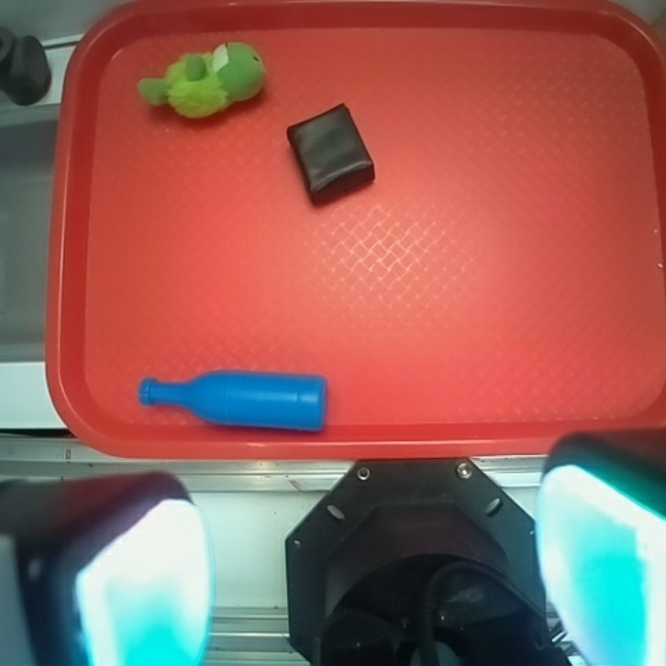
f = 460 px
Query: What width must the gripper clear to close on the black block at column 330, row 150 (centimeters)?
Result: Something like 4.4 cm.
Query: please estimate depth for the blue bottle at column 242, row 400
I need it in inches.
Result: About 10.8 in from the camera.
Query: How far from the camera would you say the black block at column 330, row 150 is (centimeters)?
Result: Depth: 29.0 cm.
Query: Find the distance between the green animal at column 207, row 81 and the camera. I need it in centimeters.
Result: 28.9 cm.
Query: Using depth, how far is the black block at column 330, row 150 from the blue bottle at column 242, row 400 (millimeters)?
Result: About 166 mm apart.
